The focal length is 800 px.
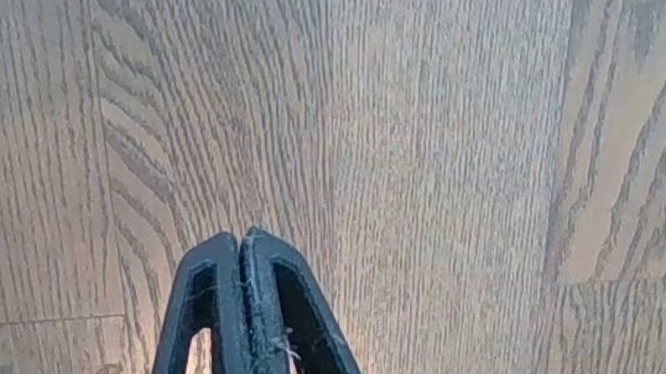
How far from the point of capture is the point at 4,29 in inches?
16.20

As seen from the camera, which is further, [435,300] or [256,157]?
[435,300]

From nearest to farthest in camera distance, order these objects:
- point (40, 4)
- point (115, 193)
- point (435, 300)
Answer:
point (40, 4) < point (115, 193) < point (435, 300)

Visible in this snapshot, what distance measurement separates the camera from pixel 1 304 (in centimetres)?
45.1

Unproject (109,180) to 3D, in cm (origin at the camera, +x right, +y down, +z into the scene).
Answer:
(-12.7, -0.5, 44.3)

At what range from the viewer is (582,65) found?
469mm

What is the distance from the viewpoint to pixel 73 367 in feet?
1.541

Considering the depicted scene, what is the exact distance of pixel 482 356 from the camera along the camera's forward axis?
1.665 feet

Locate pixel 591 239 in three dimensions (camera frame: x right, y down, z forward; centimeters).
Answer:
(14.5, 3.3, 49.7)

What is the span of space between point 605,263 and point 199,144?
248mm

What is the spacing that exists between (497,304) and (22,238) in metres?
0.285

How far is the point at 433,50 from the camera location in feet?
1.485

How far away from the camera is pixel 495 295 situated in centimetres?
49.8

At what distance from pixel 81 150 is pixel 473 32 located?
219 mm

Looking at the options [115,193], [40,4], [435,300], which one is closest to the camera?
[40,4]

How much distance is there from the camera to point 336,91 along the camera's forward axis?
0.450 metres

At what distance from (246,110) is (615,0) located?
0.649 feet

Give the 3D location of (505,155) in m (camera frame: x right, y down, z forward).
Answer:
(0.092, -0.016, 0.475)

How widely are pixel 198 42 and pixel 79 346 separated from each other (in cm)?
19.5

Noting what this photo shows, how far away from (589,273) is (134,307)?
0.270 m

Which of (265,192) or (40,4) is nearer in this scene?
(40,4)

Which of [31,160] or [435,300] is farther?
[435,300]

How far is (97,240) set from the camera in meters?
0.451
